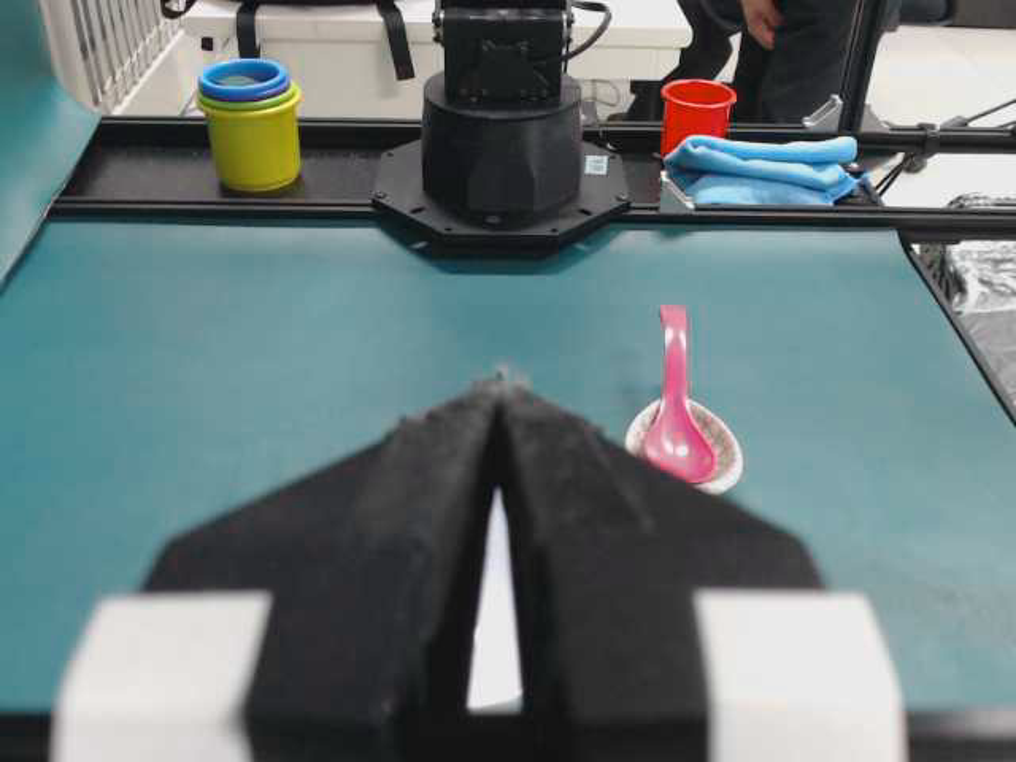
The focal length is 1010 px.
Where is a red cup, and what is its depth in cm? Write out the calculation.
Pixel: (697, 111)
Edge pixels: (662, 119), (729, 119)
Apparent size = 729 - 662 = 67 px
True size: about 5.6 cm
Depth = focal length * true size / apparent size = 1010 * 5.6 / 67 = 84.4 cm
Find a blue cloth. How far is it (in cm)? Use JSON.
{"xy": [762, 167], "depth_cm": 81.4}
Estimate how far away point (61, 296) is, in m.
0.67
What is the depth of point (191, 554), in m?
0.07
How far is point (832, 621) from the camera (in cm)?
6.4
